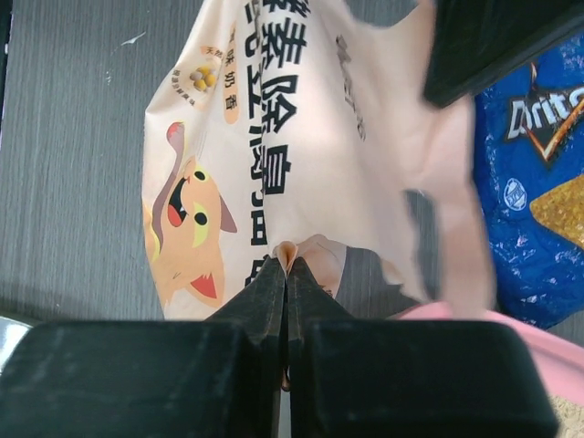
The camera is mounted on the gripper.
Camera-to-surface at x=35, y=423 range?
It's roughly 2.9 cm from the lens.

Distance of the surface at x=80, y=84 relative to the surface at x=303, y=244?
It comes to 29.1 cm.

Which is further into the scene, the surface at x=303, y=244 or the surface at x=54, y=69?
Farther: the surface at x=54, y=69

